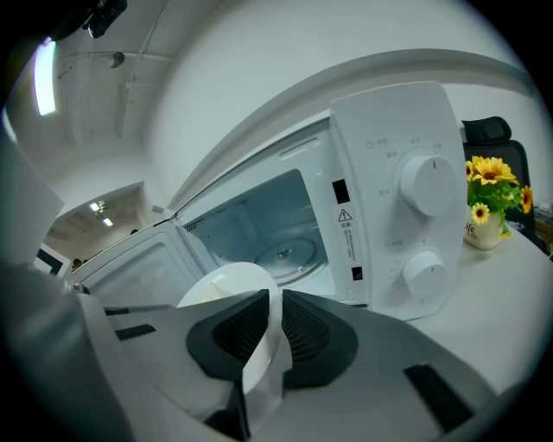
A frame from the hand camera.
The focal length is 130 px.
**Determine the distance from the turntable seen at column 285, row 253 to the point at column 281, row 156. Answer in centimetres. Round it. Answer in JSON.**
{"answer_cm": 26}

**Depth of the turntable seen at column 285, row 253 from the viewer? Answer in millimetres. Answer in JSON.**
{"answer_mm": 342}

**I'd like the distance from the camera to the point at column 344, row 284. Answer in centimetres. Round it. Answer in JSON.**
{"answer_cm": 15}

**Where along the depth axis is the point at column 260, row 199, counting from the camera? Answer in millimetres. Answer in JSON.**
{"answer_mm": 465}

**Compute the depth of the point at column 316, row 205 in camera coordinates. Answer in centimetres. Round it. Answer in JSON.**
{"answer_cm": 13}

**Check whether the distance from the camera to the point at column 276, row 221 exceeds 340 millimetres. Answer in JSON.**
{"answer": true}

